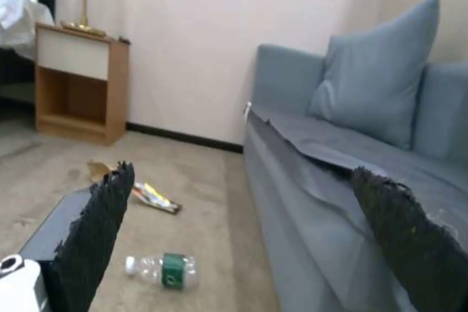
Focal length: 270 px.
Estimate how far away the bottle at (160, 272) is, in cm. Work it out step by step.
Actual size ≈ 18.2 cm
Endpoints: (125, 272), (196, 272)
Size in the image = 196 - 125 = 71 px
Distance = focal length * actual size / size in the image = 270 * 18.2 / 71 = 69.2 cm
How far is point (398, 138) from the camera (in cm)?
114.8
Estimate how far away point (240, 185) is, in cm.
140.7
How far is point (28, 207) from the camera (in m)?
0.858
